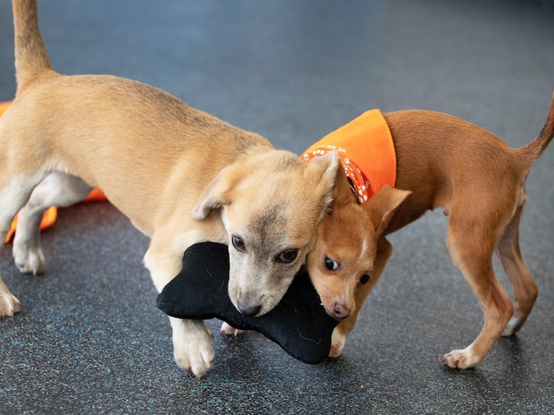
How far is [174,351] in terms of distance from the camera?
244cm

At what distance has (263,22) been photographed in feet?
24.4

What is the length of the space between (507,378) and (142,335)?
135 cm

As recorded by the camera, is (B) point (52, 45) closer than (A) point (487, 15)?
Yes

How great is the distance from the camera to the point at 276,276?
2.16 m

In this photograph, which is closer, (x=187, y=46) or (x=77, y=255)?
(x=77, y=255)

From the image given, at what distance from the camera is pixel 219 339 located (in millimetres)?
2717

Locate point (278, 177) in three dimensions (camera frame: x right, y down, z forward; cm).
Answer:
(0, -9, 216)

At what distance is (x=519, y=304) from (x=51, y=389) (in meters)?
1.81

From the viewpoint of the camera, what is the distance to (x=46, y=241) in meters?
3.29

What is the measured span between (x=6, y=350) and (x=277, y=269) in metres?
1.02

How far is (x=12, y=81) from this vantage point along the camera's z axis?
5.03m

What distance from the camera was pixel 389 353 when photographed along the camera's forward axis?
273 centimetres

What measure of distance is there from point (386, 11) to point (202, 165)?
647 centimetres

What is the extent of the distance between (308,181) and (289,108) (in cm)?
316

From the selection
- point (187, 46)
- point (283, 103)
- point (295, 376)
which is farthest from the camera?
point (187, 46)

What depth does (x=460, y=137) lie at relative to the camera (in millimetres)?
2631

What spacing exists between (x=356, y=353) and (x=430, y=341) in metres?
0.34

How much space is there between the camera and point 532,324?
3.07m

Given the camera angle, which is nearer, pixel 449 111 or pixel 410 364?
pixel 410 364

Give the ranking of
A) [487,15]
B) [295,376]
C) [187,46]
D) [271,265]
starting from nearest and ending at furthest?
[271,265] → [295,376] → [187,46] → [487,15]

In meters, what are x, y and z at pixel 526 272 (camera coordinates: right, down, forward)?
(0.99, 0.26, 2.91)

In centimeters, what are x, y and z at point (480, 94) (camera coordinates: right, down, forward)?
(168, -93, 602)
